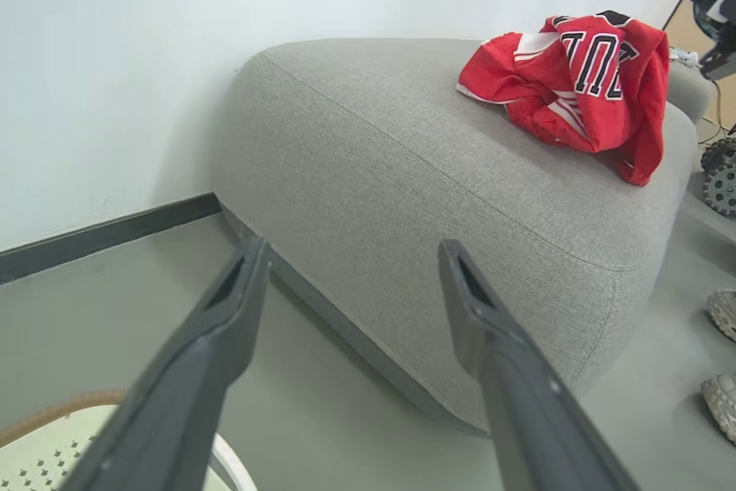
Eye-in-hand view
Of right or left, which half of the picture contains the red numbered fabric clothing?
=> right
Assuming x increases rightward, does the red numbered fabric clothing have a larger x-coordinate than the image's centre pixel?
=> yes
